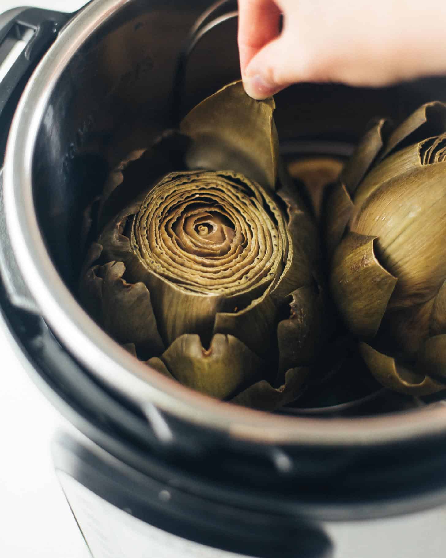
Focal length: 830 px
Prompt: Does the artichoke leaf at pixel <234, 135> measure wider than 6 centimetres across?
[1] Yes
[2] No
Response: 2

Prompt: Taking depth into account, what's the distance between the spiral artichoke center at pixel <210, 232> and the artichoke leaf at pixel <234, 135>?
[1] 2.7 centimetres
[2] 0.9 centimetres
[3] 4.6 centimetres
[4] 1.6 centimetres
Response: 3

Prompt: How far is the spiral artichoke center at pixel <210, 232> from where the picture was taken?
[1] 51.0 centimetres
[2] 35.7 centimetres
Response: 2

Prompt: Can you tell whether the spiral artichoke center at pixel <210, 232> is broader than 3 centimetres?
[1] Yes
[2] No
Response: 1

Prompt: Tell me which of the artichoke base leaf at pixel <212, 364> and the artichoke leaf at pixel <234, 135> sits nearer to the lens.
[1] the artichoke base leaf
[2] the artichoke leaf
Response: 1

